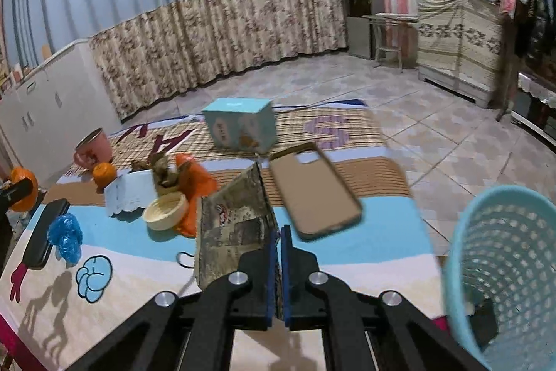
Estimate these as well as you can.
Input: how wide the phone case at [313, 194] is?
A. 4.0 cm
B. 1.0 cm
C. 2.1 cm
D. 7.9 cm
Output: D
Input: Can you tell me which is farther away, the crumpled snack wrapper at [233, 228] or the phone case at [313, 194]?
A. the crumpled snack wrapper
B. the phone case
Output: B
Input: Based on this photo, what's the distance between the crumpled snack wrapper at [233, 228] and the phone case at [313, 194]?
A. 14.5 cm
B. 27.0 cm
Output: A
